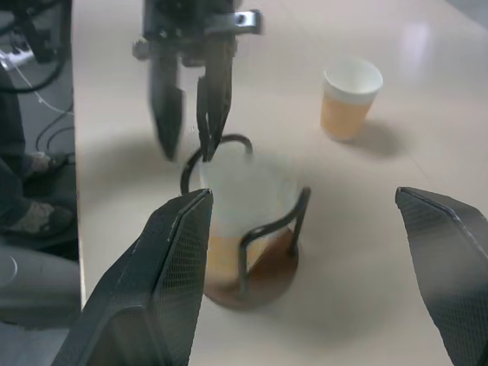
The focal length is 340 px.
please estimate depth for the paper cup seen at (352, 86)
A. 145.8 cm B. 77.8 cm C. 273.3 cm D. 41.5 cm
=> D. 41.5 cm
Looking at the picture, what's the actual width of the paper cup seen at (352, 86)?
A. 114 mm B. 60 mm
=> B. 60 mm
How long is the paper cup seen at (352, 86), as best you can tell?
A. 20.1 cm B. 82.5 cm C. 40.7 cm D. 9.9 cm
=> D. 9.9 cm
